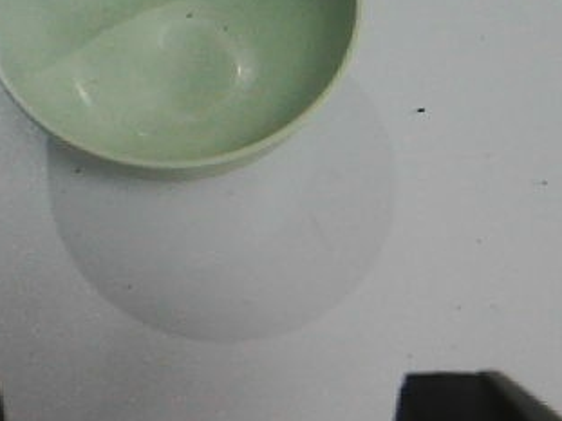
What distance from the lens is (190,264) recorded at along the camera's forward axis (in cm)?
33.8

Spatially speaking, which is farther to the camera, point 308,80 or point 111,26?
point 111,26

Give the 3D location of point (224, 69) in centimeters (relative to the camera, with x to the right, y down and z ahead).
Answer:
(-2.3, -5.9, 36.9)

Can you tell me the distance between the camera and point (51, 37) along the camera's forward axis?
0.356 metres

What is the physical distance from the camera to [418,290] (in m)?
0.345

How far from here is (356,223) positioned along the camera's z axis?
35.1 cm

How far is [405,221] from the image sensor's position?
35.4 cm

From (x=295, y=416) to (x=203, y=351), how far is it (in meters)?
0.040

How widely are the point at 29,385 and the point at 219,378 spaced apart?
0.069 metres

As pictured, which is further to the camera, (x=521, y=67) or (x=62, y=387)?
(x=521, y=67)

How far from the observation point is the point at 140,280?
13.11 inches

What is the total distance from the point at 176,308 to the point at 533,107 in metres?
0.169

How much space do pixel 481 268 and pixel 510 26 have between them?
11.0cm

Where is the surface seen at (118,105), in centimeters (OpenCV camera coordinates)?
(-6.6, -4.3, 35.8)

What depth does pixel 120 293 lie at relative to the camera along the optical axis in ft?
1.084

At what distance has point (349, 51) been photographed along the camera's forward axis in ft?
0.999

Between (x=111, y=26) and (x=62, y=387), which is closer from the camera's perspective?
(x=62, y=387)

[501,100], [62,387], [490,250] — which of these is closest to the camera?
[62,387]

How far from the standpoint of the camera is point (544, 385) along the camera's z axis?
33.8cm

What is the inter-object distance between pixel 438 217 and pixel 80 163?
0.142 m

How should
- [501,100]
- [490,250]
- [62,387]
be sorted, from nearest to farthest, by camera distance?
1. [62,387]
2. [490,250]
3. [501,100]

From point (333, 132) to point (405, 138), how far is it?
29 millimetres

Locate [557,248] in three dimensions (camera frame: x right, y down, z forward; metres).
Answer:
(0.105, 0.014, 0.358)
